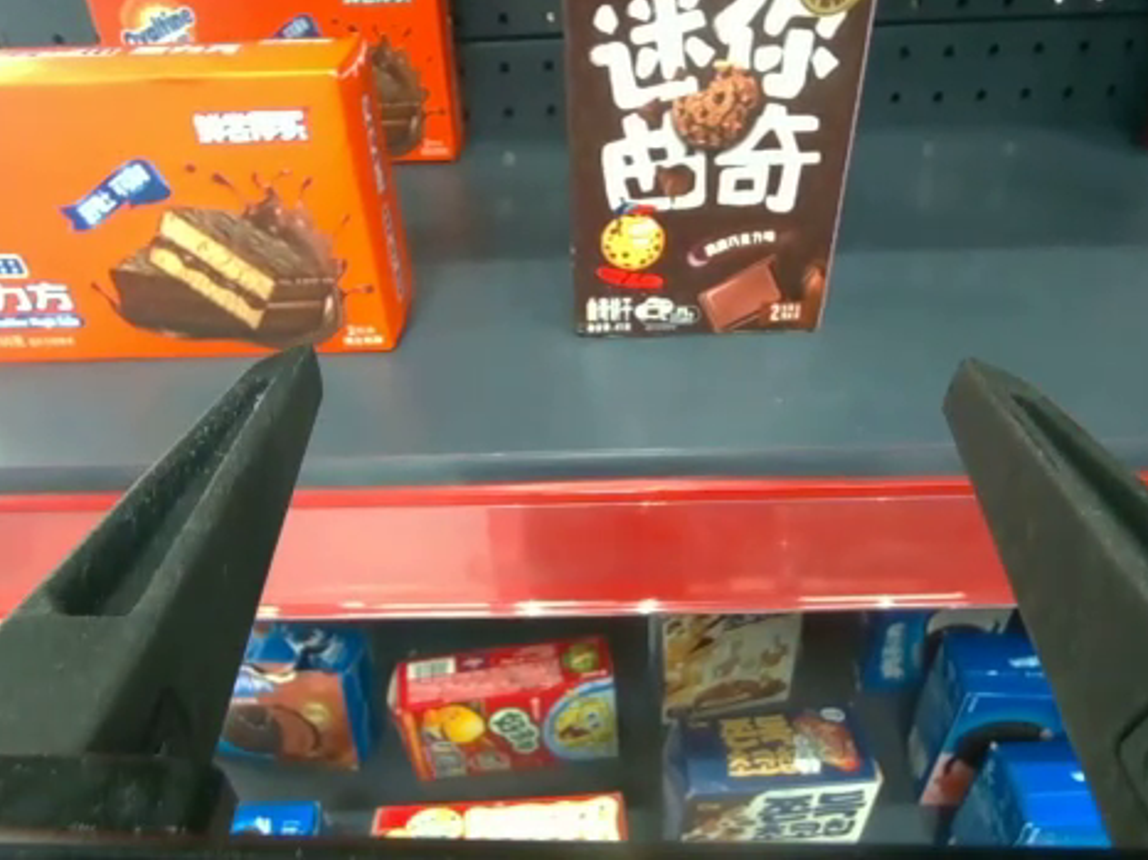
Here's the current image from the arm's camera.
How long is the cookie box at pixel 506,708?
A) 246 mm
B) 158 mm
B) 158 mm
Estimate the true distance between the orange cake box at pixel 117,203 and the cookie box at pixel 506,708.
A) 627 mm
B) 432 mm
B) 432 mm
